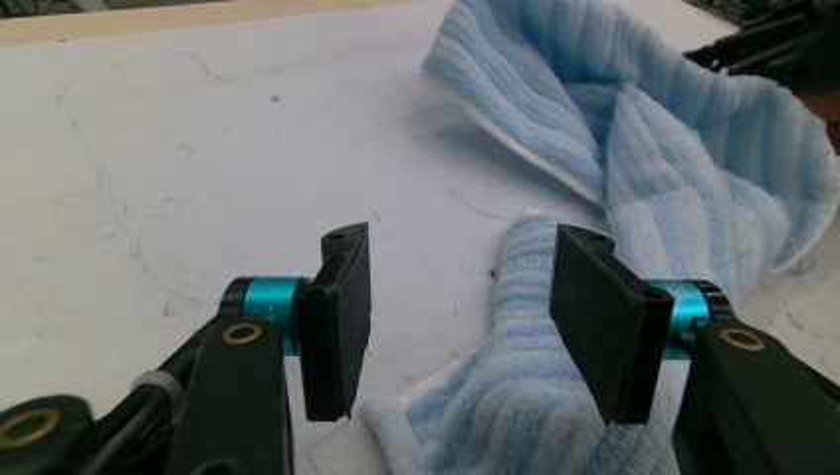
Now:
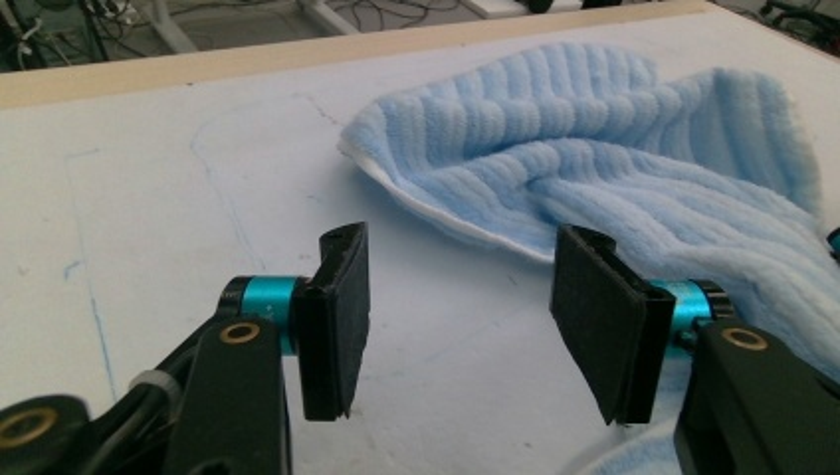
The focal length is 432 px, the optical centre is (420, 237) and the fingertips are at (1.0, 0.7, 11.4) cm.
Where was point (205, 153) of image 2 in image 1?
[72, 106]
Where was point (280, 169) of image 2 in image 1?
[155, 121]
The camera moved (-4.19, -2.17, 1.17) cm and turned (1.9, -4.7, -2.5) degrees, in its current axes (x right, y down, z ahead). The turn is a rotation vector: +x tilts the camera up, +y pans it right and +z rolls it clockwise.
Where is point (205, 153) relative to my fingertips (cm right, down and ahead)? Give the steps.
In image 1: (72, 106)
Lens distortion: small
Corrected for the turn = (72, 106) rotated by (-1.9, 4.7, 2.5) degrees = (135, 115)
Parallax in x = 135 - 205 = -70 px
Pixels from centre = 135 - 420 = -285 px
Depth = (focal length · move right - pixels from centre · move ahead) / parallax = (432 · (-4.19) - (-285) · 1.17) / (-70) = (-1810.08 - (-333.45)) / (-70) = -1476.63 / (-70) = 21.1 cm
Right of the camera = (x - centre x) · depth / focal length = (205 - 420) · 21.1 / 432 = -10.5 cm
Down from the camera = (y - centre y) · depth / focal length = (153 - 237) · 21.1 / 432 = -4.1 cm
Offset = (right, down, depth) - fingertips = (-10.5, -4.1, 21.1) - (1.0, 0.7, 11.4) = (-11.5, -4.8, 9.7) cm
Would closing now pinch that exact spot? no
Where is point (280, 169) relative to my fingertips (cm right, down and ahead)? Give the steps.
In image 1: (155, 121)
Lens distortion: small
Corrected for the turn = (155, 121) rotated by (-1.9, 4.7, 2.5) degrees = (208, 131)
Parallax in x = 208 - 280 = -72 px
Pixels from centre = 208 - 420 = -212 px
Depth = (focal length · move right - pixels from centre · move ahead) / parallax = (432 · (-4.19) - (-212) · 1.17) / (-72) = (-1810.08 - (-248.04)) / (-72) = -1562.04 / (-72) = 21.7 cm
Right of the camera = (x - centre x) · depth / focal length = (280 - 420) · 21.7 / 432 = -7.0 cm
Down from the camera = (y - centre y) · depth / focal length = (169 - 237) · 21.7 / 432 = -3.4 cm
Offset = (right, down, depth) - fingertips = (-7.0, -3.4, 21.7) - (1.0, 0.7, 11.4) = (-8.0, -4.1, 10.3) cm
Would closing now pinch that exact spot? no
